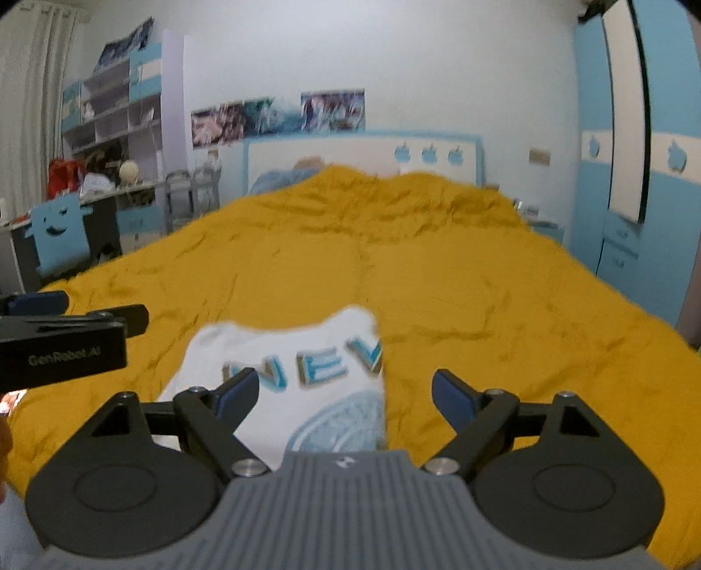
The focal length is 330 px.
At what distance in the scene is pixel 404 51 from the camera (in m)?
1.612

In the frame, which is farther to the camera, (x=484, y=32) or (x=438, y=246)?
(x=484, y=32)

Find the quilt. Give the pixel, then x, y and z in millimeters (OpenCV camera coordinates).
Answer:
(482, 285), at (281, -23, 634)

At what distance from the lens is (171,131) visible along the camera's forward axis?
6.074 feet

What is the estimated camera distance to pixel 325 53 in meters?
1.683

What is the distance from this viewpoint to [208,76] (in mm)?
1807

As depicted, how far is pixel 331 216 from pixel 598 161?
171.8 cm

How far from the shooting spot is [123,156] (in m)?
2.075

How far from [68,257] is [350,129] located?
1.917 metres

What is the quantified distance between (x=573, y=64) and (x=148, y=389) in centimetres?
272.0

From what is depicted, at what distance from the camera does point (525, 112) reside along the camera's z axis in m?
1.637

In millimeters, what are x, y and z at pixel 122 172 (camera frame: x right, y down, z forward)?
(-1492, -827, 1676)

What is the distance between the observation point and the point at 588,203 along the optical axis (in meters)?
1.637

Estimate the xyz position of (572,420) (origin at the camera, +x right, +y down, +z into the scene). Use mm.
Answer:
(63, 34, 70)

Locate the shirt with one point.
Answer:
(289,373)

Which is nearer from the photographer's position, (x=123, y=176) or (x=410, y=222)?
(x=410, y=222)

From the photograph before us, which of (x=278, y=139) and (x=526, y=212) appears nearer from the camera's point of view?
(x=526, y=212)

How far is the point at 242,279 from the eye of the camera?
28.25 inches

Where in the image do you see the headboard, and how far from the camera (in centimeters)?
[364,158], 189.2 centimeters

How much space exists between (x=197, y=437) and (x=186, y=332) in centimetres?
49.3
